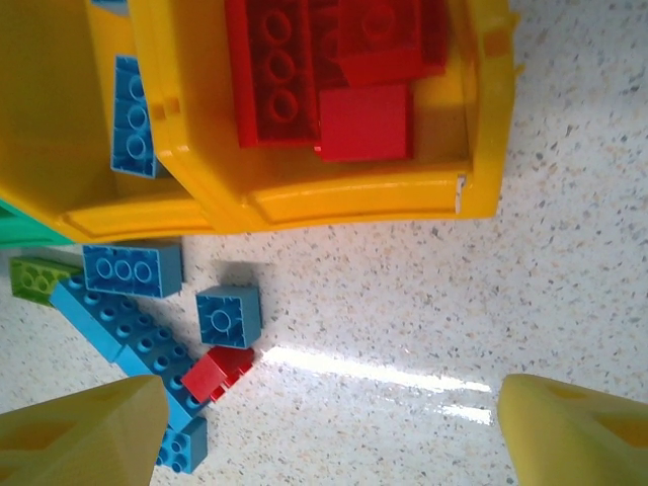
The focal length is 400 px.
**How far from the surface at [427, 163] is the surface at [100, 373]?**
29.1 centimeters

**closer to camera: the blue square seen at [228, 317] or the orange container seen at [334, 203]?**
The orange container

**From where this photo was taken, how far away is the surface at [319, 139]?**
17.8 centimeters

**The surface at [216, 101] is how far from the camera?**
16.3 centimeters

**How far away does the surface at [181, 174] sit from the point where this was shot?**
16.5 centimeters

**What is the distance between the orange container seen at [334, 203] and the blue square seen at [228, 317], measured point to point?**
10.1 centimeters

